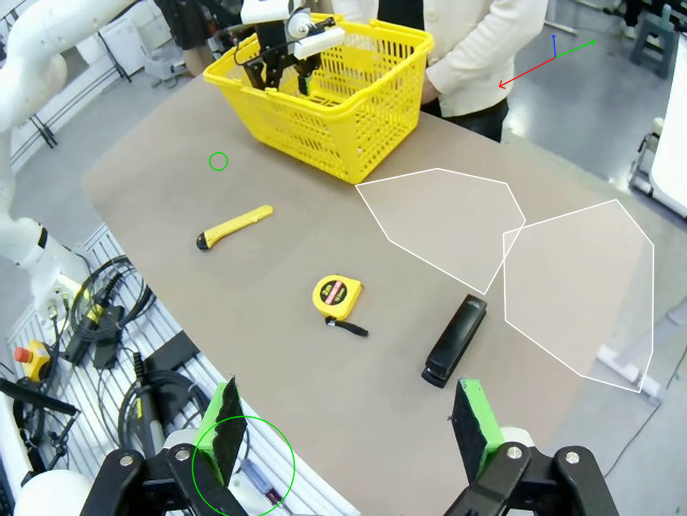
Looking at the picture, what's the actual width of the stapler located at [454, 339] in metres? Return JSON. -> {"estimate_m": 0.032}
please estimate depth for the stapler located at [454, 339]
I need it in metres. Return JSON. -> {"estimate_m": 0.444}
